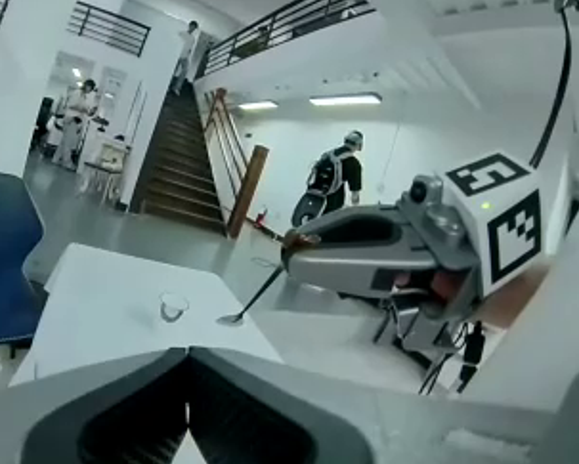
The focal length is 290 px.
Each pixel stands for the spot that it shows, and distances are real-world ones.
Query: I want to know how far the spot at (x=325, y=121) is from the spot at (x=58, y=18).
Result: 3.932 m
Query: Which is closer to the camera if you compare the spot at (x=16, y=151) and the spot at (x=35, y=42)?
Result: the spot at (x=35, y=42)
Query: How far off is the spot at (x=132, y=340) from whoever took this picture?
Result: 0.573 m
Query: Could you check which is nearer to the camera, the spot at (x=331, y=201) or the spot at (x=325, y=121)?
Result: the spot at (x=331, y=201)
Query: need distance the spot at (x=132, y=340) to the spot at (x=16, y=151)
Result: 1.016 m
